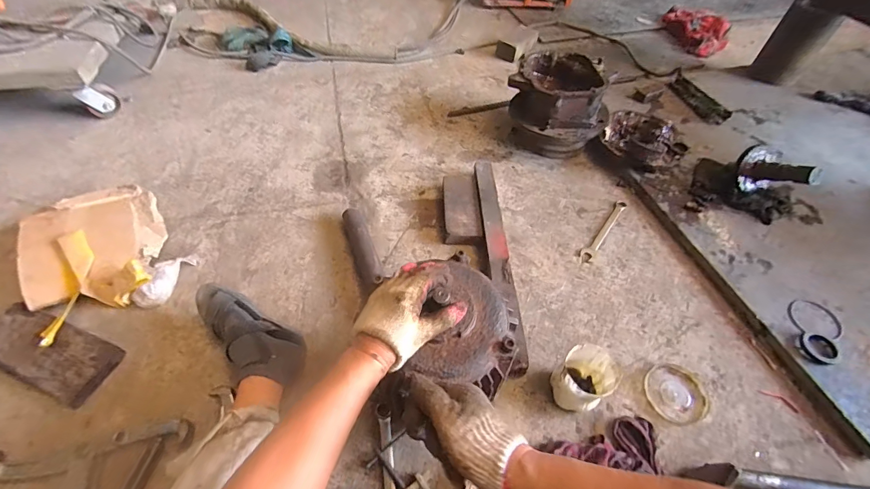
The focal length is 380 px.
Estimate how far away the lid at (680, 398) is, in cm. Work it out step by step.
Edge pixels: (645, 395), (708, 395)
True span: about 12.7 cm
Span in pixels = 708 - 645 = 63 px
Depth = focal length * true span / span in pixels = 380 * 12.7 / 63 = 76.6 cm
